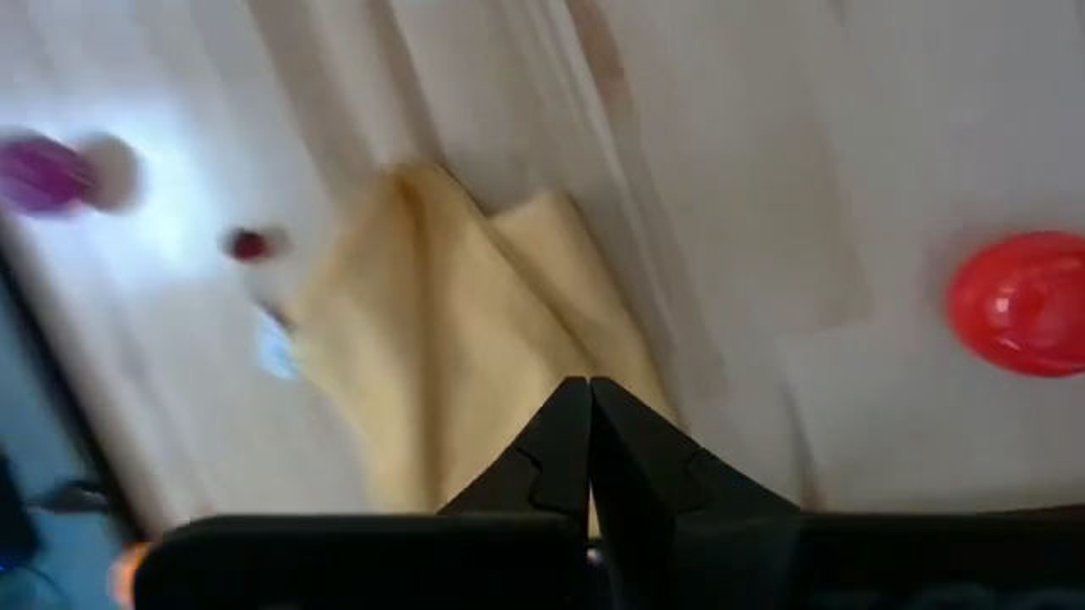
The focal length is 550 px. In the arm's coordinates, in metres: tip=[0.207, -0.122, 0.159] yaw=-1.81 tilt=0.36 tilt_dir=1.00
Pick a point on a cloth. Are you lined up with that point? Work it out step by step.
Cloth: at (443, 322)
Going straight down, the gripper lands at: (688, 269)
Error right in the image ≈ -0.118 m
Error up in the image ≈ -0.027 m
Image right, in the arm's axes = (cos(yaw), sin(yaw)) = (cos(-1.81), sin(-1.81)) = (-0.237, -0.972)
Image up, in the arm's axes = (-sin(yaw), cos(yaw)) = (0.972, -0.237)
Move = error right · image right + error up · image up = -0.118 · (-0.237, -0.972) + (-0.027) · (0.972, -0.237) = (0.002, 0.121) m
Goal = tip + move = (0.207, -0.122) + (0.002, 0.121) = (0.209, -0.001) m
Distance to move = √(0.002² + 0.121²) = 0.121 m
Lined up (within 0.02 m)? 0.121 ≥ 0.02, so no
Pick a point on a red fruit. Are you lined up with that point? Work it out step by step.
Red fruit: at (1023, 304)
Going straight down, the gripper lands at: (688, 269)
Error right in the image ≈ 0.123 m
Error up in the image ≈ -0.001 m
Image right, in the arm's axes = (cos(yaw), sin(yaw)) = (cos(-1.81), sin(-1.81)) = (-0.237, -0.972)
Image up, in the arm's axes = (-sin(yaw), cos(yaw)) = (0.972, -0.237)
Move = error right · image right + error up · image up = 0.123 · (-0.237, -0.972) + (-0.001) · (0.972, -0.237) = (-0.030, -0.119) m
Goal = tip + move = (0.207, -0.122) + (-0.030, -0.119) = (0.177, -0.241) m
Distance to move = √((-0.030)² + (-0.119)²) = 0.123 m
Lined up (within 0.02 m)? 0.123 ≥ 0.02, so no
